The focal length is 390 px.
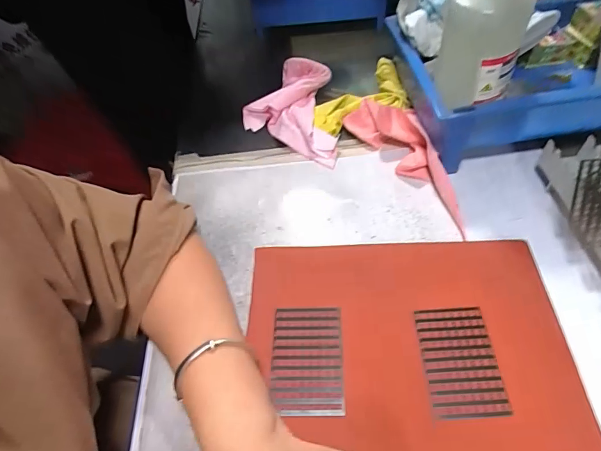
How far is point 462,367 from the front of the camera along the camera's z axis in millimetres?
297

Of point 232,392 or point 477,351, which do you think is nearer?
point 232,392

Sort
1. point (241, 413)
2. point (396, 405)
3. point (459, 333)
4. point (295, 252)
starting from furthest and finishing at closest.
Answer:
point (295, 252)
point (459, 333)
point (396, 405)
point (241, 413)

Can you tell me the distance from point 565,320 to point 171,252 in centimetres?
32.1

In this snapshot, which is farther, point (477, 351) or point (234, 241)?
point (234, 241)

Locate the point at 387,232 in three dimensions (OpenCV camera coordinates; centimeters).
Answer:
(8.8, 0.7, 38.9)

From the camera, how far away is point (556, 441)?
259 mm

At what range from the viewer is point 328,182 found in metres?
0.445

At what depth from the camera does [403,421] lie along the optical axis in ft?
0.909

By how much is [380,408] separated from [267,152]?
0.314 m

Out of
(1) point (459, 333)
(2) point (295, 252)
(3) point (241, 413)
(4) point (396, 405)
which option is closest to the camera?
(3) point (241, 413)

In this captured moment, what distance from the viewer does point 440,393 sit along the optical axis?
287 millimetres

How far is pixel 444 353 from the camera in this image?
30.4 centimetres

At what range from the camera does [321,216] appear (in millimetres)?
410

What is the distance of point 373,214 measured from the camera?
0.406 metres

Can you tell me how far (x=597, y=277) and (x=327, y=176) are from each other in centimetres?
28.1

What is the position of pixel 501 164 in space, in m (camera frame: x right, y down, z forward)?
(0.230, -0.070, 0.435)

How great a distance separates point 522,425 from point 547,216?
0.711 ft

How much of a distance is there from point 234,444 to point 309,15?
2.059 ft

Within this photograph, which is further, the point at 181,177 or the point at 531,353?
the point at 181,177

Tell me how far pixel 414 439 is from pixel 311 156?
0.313 m

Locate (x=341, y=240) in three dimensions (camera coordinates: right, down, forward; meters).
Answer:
(0.042, 0.015, 0.388)

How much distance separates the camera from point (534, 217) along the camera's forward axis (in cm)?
38.9
